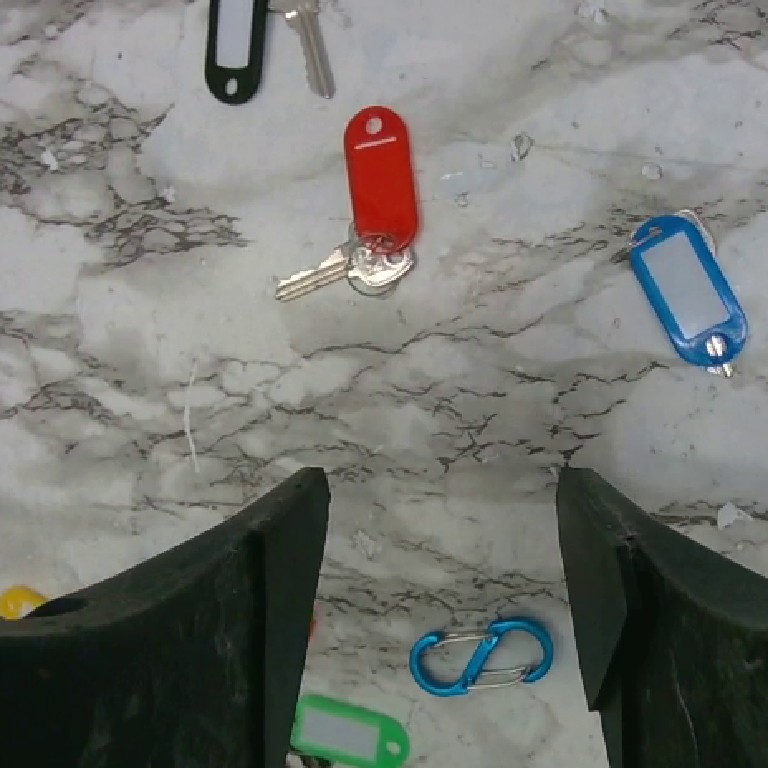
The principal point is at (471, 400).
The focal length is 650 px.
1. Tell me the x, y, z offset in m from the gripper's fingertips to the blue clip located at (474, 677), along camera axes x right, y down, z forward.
(0.008, 0.077, 0.074)
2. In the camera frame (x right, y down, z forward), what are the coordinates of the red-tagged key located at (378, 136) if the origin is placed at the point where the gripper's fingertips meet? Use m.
(-0.024, -0.106, 0.066)
